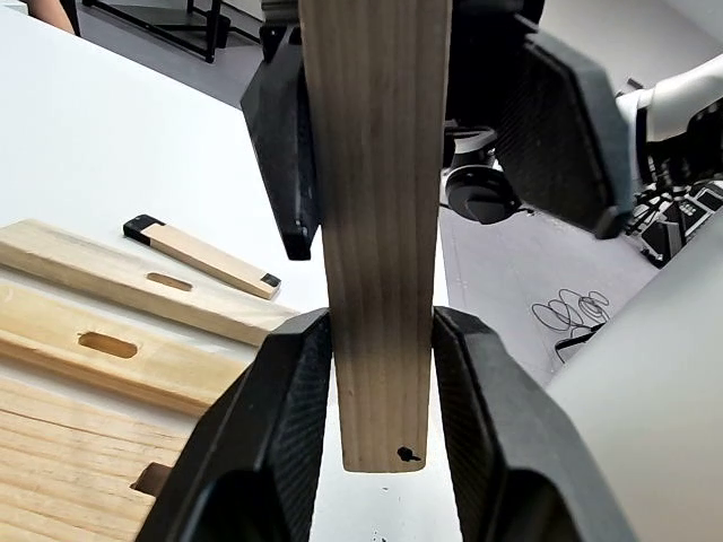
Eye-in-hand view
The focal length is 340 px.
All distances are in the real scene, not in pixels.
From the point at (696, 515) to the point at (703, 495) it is 0.9 centimeters.
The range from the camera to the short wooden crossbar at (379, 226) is 8.0 centimeters.
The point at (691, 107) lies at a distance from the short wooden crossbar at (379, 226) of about 26.2 centimeters.
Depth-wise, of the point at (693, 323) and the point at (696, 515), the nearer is the point at (696, 515).
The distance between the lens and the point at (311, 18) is 6.4 centimeters.
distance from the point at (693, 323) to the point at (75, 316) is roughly 32.9 centimeters
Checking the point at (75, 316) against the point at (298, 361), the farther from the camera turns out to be the point at (75, 316).
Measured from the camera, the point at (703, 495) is 14.2 centimeters away.
